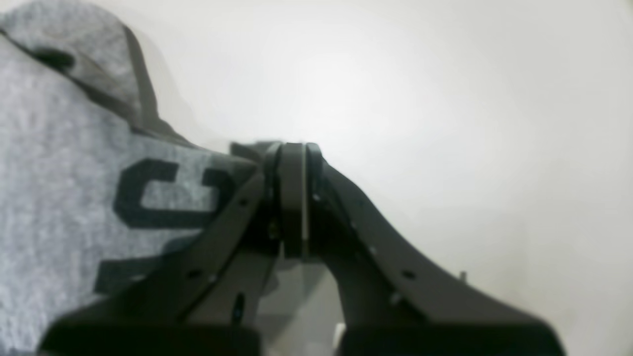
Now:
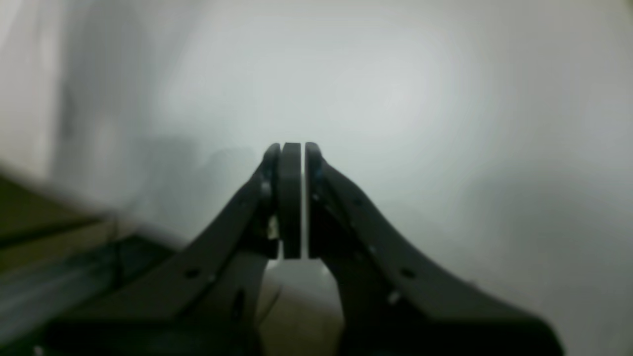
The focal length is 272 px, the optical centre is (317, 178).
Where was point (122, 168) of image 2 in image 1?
out of view
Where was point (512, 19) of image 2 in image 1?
out of view
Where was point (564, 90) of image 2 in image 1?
out of view
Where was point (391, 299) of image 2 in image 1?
on the gripper
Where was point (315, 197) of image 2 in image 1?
on the gripper
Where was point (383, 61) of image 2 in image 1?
out of view
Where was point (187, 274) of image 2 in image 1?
on the gripper
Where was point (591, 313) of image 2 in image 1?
out of view
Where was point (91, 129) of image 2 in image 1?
out of view
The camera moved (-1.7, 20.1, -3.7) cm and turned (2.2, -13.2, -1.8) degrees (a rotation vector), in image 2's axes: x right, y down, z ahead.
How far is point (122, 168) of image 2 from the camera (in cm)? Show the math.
Same point in image 1: out of view, so can't triangulate
Depth by eye ≈ 21.1 cm
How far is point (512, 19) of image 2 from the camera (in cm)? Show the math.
Same point in image 1: out of view, so can't triangulate
Depth by eye ≈ 14.9 cm
